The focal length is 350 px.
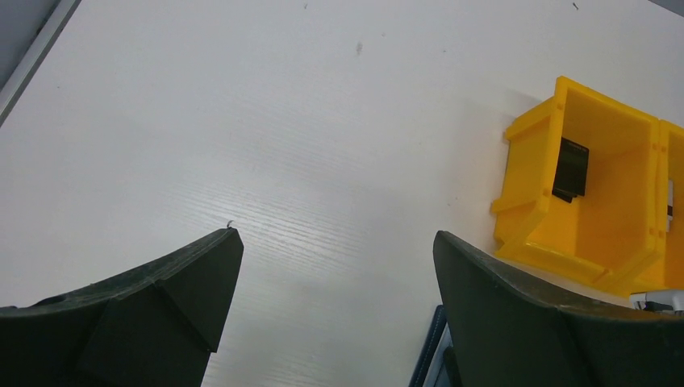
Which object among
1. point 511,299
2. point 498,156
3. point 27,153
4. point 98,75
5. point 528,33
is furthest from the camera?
point 528,33

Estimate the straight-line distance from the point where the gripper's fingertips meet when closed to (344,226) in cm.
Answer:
18.5

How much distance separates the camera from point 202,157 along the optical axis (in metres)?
0.321

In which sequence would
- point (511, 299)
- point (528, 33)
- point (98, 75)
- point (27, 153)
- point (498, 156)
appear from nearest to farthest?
point (511, 299) → point (27, 153) → point (98, 75) → point (498, 156) → point (528, 33)

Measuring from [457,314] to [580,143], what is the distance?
38.7 cm

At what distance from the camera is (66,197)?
28.9cm

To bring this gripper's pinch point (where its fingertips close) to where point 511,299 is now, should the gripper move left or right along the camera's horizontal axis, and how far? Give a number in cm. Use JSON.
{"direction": "right", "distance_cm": 4.1}

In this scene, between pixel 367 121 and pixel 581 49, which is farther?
pixel 581 49

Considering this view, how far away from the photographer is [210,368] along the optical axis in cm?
28.4

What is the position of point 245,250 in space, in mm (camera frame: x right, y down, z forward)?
(-90, 47, 310)

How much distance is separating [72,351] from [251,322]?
254 millimetres

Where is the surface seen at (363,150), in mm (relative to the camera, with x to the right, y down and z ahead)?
(17, -48, 357)

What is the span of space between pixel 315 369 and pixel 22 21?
41.1cm

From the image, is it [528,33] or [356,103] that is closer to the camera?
[356,103]

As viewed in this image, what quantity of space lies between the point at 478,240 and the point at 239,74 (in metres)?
0.295

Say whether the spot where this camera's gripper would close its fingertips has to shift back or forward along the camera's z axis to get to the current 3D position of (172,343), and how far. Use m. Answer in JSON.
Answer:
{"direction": "back", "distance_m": 0.056}

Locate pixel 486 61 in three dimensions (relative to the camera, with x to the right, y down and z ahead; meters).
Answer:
(0.168, -0.163, 0.417)

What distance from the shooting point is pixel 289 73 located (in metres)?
0.358

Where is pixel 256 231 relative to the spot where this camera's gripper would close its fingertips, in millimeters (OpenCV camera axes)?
(-77, 14, 166)

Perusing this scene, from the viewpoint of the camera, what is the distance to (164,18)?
0.343 metres

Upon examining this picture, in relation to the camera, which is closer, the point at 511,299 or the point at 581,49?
the point at 511,299

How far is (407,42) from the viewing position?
39.9 cm

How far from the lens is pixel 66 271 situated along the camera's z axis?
10.92 inches

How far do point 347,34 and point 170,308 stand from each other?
36.3cm

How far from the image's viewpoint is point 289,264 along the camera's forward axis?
31.6 centimetres

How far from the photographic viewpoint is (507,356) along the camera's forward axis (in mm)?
79

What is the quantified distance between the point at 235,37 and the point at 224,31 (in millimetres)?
13
